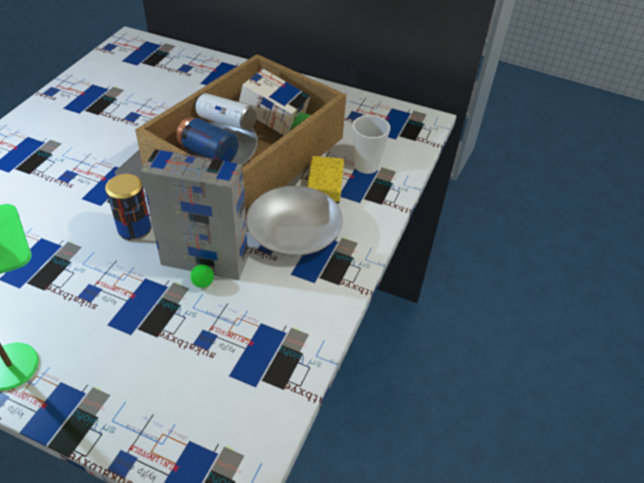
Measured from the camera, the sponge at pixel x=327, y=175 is 1.32 m away.
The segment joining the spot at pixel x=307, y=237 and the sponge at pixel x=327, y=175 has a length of 0.16 m.
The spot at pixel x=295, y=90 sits 1.40 m from the camera.
